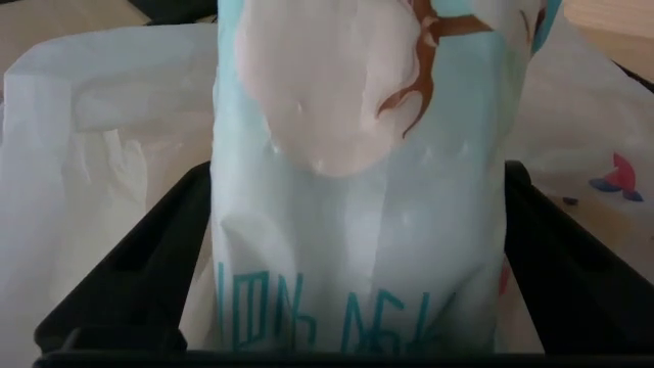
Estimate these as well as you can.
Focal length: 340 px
what is distance of point (604, 21) to the camera
About 30 cm.
